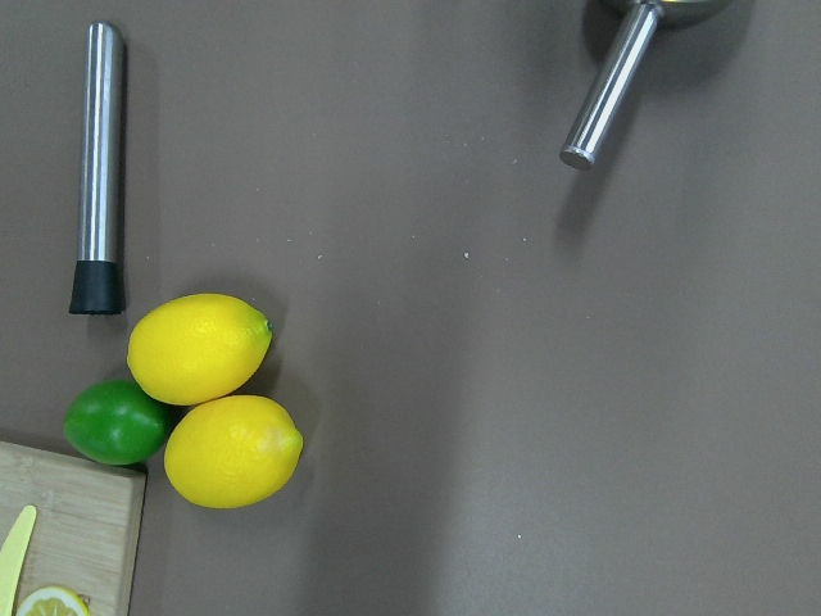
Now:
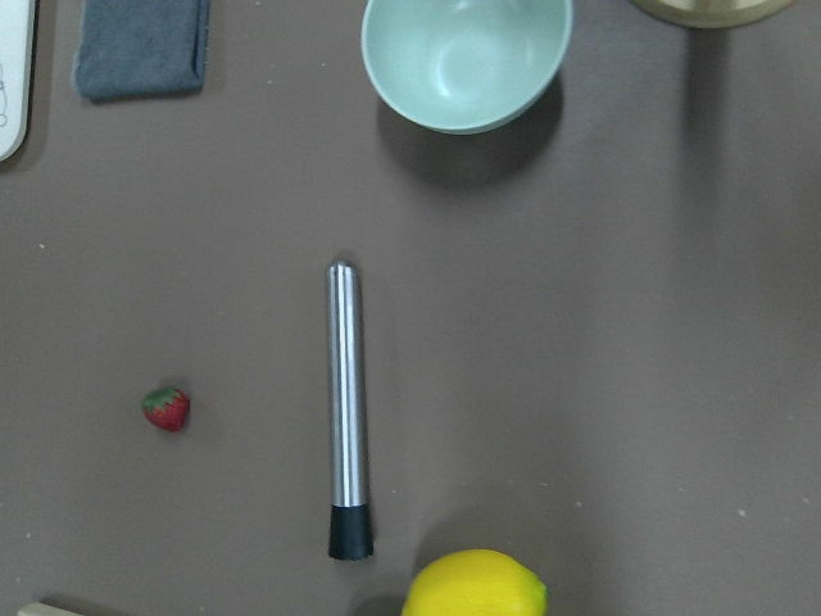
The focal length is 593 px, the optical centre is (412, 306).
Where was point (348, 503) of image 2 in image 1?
[92, 258]
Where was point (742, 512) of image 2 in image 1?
[468, 260]
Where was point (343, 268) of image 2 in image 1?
[103, 28]
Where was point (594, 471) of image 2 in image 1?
[337, 227]
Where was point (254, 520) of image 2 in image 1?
[12, 293]
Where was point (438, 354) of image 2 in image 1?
[198, 118]
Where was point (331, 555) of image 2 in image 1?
[71, 311]
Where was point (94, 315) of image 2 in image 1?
out of view
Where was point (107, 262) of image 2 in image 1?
out of view
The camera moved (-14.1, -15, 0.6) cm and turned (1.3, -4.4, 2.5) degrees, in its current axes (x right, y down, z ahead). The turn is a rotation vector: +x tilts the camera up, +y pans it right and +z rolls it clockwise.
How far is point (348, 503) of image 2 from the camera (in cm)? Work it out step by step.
Same point in image 1: (92, 258)
Lens distortion: small
Corrected for the turn = (92, 258) rotated by (-1.3, 4.4, -2.5) degrees = (148, 286)
Parallax in y = 286 − 503 = -217 px
Pixels from centre = 286 − 306 = -20 px
Depth = (focal length × move down − pixels from centre × move ahead) / parallax = (593 × (-15) − (-20) × 0.6) / (-217) = (-8895 − (-12)) / (-217) = -8883 / (-217) = 40.9 cm
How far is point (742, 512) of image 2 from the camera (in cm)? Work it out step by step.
Same point in image 1: (468, 260)
Lens distortion: small
Corrected for the turn = (468, 260) rotated by (-1.3, 4.4, -2.5) degrees = (512, 270)
Parallax in y = 270 − 512 = -242 px
Pixels from centre = 270 − 306 = -36 px
Depth = (focal length × move down − pixels from centre × move ahead) / parallax = (593 × (-15) − (-36) × 0.6) / (-242) = (-8895 − (-21.6)) / (-242) = -8873.4 / (-242) = 36.7 cm
